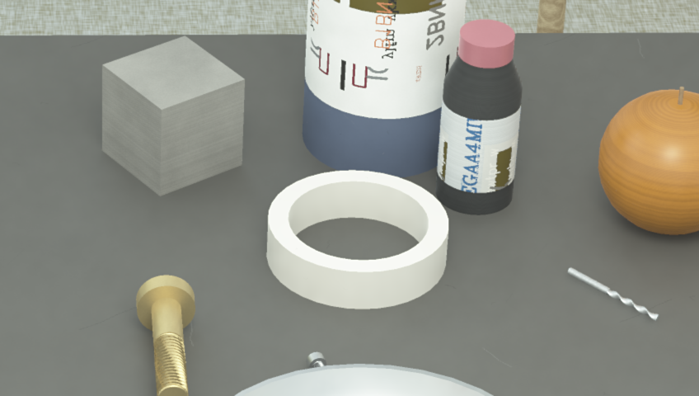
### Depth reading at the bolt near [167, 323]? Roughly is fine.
1.6 m

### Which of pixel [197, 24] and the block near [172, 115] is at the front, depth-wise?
the block near [172, 115]

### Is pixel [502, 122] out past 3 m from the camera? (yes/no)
no

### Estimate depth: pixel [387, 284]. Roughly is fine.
1.6 m

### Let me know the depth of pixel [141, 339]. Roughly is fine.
1.6 m

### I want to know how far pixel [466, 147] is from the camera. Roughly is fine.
1.7 m

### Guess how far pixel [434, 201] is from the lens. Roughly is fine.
1.7 m

